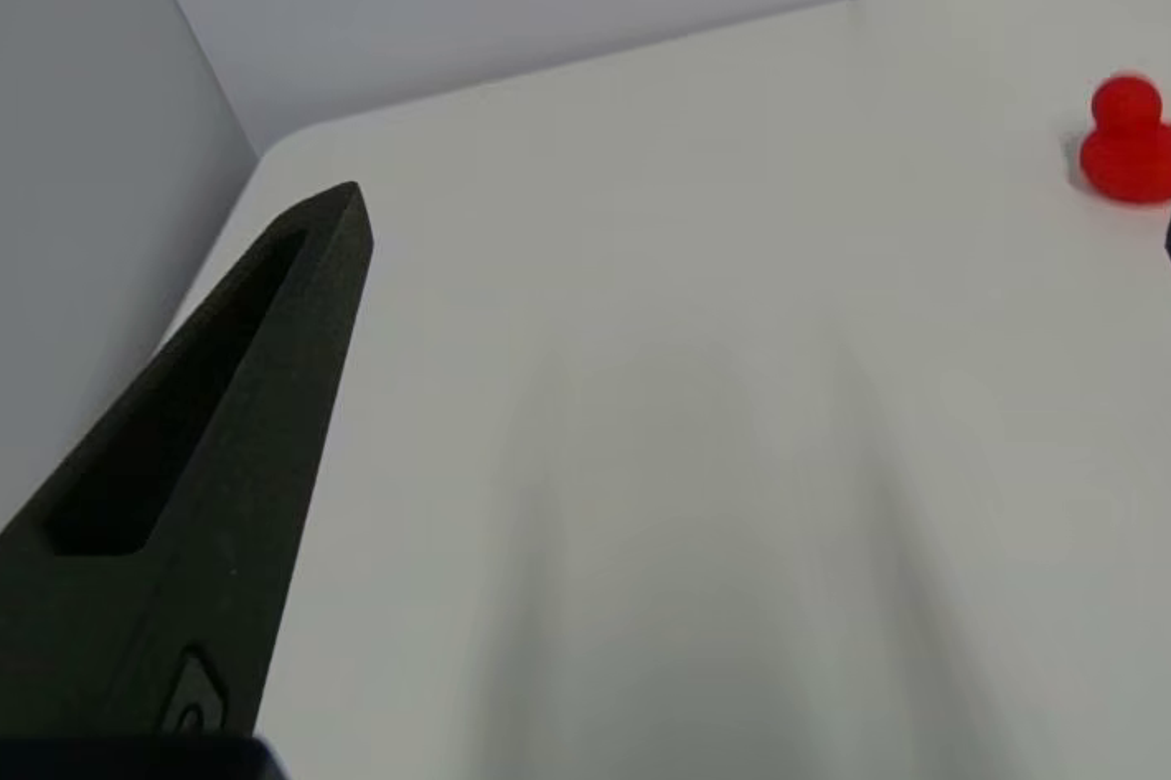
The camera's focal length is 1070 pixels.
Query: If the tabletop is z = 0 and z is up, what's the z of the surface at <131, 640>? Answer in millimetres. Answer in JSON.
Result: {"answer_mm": 209}
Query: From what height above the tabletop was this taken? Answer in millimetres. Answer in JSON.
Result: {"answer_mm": 259}
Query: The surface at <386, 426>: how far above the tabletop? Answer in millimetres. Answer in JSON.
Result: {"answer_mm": 0}
